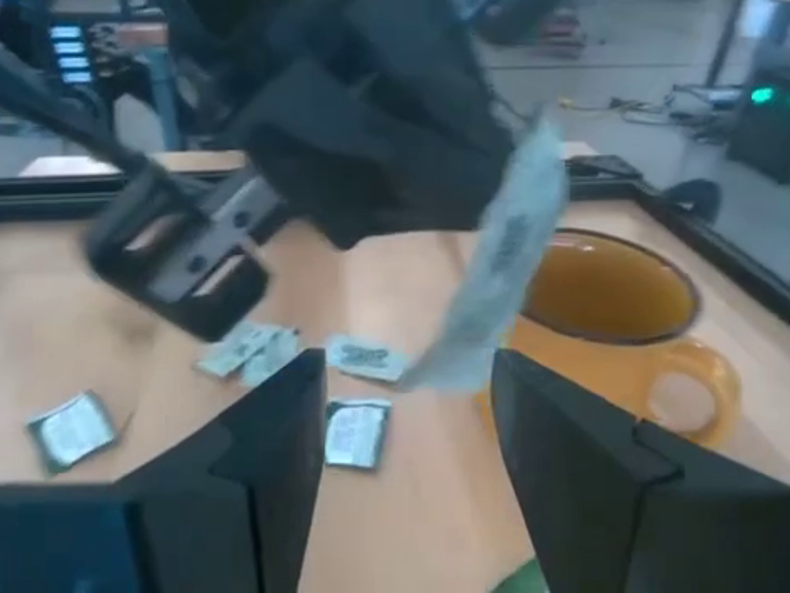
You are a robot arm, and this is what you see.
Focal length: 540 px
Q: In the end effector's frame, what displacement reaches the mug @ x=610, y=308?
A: Move the gripper 13.7 centimeters to the right, 6.7 centimeters down and 20.3 centimeters forward.
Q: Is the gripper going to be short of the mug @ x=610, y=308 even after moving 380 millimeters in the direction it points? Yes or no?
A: No.
